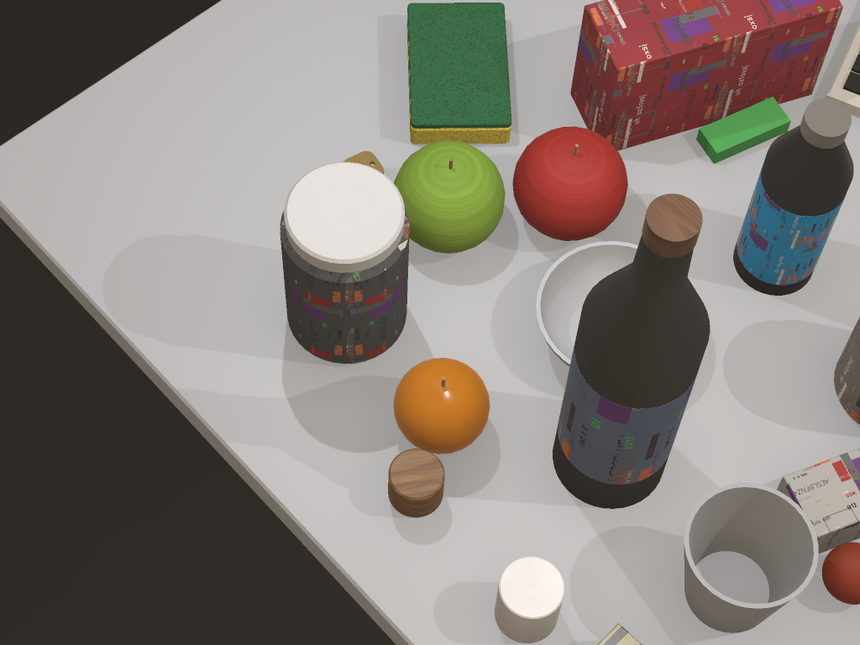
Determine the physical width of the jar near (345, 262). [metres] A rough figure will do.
0.08
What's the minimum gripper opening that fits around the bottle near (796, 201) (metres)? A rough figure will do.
0.06
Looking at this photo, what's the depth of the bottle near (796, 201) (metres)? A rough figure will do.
1.16
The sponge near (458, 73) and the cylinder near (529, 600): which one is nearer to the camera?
cylinder
